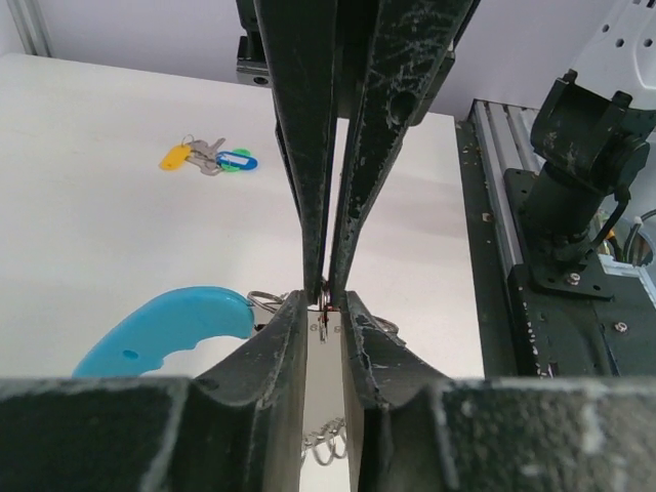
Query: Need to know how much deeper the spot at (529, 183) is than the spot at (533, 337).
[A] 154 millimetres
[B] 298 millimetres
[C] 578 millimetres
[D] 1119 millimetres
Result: A
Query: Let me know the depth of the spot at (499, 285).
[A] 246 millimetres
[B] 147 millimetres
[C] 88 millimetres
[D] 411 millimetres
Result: D
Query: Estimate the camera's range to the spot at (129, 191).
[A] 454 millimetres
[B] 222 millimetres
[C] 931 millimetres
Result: A
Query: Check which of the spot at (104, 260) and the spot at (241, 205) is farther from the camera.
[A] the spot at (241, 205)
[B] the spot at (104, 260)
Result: A
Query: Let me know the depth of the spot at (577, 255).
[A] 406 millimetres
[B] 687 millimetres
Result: A
